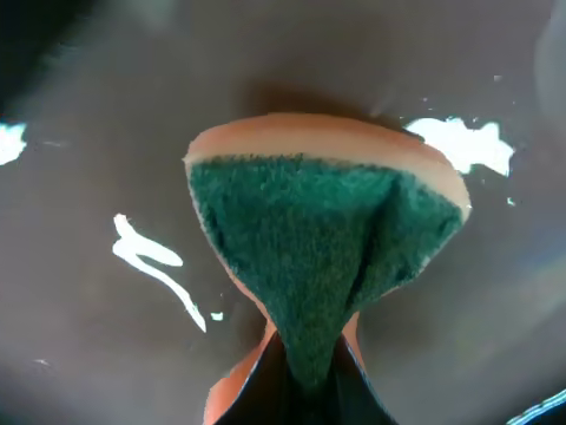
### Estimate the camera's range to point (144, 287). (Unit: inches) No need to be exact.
4 inches

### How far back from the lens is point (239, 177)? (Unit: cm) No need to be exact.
7 centimeters

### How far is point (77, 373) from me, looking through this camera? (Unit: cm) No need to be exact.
13 centimeters

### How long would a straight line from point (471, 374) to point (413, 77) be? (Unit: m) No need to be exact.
0.09 meters

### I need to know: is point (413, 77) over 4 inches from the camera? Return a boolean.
False

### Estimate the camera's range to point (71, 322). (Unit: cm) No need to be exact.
12 centimeters

